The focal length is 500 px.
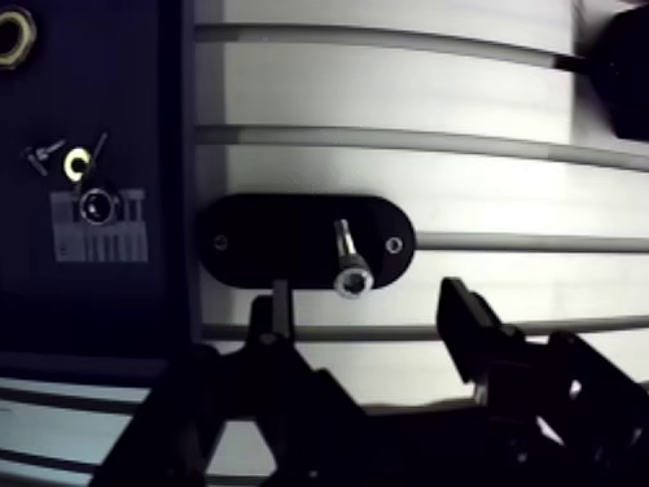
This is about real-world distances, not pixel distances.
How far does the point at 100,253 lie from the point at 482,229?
195mm

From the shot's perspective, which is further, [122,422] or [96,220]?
[122,422]

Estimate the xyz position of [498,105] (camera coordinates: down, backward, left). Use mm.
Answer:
(-70, -238, -90)

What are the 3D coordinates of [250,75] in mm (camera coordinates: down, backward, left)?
(-80, -224, 34)

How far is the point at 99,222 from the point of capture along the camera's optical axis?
21.5cm

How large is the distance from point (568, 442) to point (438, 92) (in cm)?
17.3

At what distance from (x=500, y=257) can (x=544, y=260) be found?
0.029 meters

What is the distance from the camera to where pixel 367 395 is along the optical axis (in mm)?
267

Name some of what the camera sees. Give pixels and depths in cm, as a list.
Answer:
- black oval holder (251, 242): 22.8 cm
- slotted table (382, 92): 23.2 cm

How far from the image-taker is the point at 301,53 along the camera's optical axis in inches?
8.82

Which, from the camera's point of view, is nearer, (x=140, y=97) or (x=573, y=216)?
(x=140, y=97)

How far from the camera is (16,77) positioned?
0.205 m

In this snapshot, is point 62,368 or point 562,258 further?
point 562,258

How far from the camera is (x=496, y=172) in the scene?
0.246 meters

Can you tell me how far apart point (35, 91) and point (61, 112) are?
0.019 m

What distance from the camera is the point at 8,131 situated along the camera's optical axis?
0.210 meters

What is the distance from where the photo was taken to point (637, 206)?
0.258m

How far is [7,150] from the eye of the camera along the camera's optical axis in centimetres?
21.2
